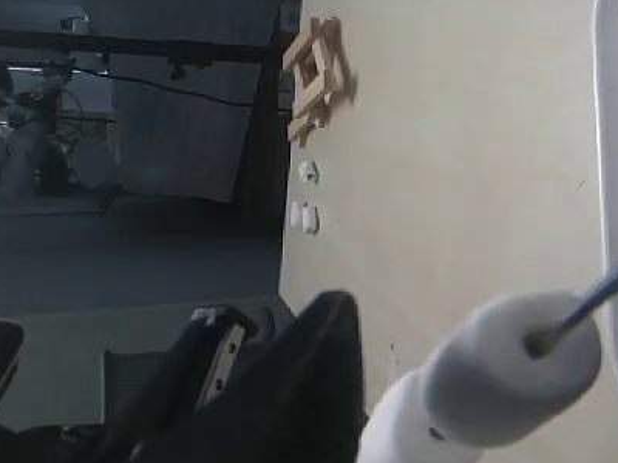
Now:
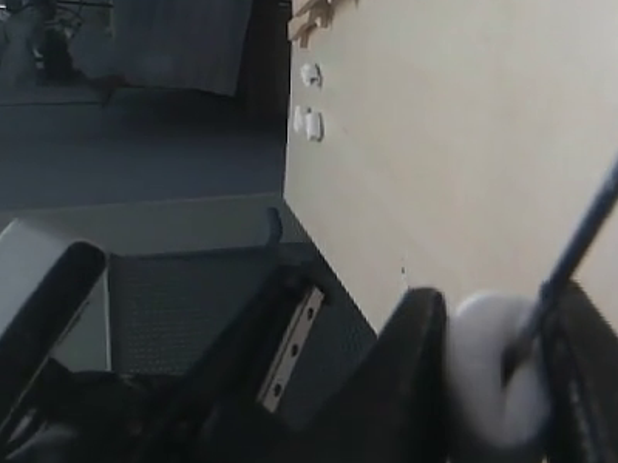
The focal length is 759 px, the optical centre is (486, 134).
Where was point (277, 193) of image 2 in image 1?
[272, 293]
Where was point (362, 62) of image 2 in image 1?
[356, 157]
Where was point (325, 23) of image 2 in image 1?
[322, 124]
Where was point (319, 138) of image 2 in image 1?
[314, 230]
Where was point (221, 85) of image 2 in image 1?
[218, 192]
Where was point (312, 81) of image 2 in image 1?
[309, 177]
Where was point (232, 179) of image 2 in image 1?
[226, 284]
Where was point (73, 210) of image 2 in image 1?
[68, 317]
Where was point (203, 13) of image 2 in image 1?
[203, 122]
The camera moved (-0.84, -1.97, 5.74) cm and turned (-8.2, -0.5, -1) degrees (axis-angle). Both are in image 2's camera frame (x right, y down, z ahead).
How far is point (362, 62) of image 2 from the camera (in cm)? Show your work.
Same point in image 1: (356, 157)
Lens distortion: small
Corrected for the turn = (356, 157) rotated by (8.2, 0.5, 1) degrees = (363, 46)
Disparity in y = 46 - 62 = -16 px
Pixels from centre = 46 - 134 = -88 px
Depth = (focal length * move down - pixels from centre * move ahead) / disparity = (759 * (-1.97) - (-88) * 5.74) / (-16) = (-1495.23 - (-505.12)) / (-16) = -990.11 / (-16) = 61.9 cm
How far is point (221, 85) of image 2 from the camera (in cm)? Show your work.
Same point in image 1: (218, 192)
Lens distortion: small
Corrected for the turn = (218, 192) rotated by (8.2, 0.5, 1) degrees = (225, 79)
Disparity in y = 79 - 85 = -6 px, too small to triangulate
Estimated depth ~ 175.3 cm
